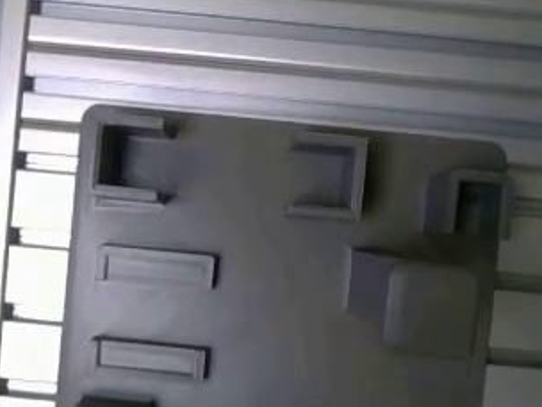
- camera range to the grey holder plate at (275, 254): 0.354 metres.
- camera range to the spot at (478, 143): 0.365 metres.
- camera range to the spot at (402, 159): 0.360 metres.
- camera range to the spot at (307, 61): 0.367 metres.
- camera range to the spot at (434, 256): 0.360 metres.
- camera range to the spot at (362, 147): 0.322 metres.
